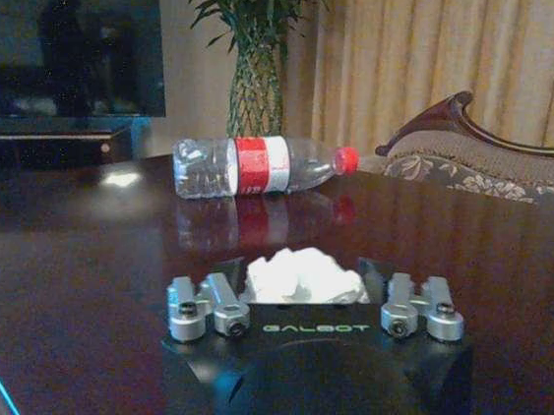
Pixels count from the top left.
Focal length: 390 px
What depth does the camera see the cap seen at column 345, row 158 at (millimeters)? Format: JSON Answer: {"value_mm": 451}
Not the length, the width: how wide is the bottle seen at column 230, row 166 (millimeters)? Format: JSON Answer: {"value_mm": 58}
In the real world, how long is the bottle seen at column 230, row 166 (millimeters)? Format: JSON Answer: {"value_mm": 209}
